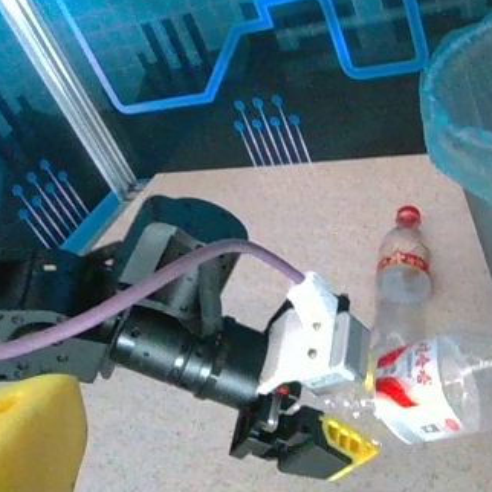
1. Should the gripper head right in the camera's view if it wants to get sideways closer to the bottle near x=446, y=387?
Yes.
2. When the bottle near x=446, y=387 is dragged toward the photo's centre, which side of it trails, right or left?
Right.
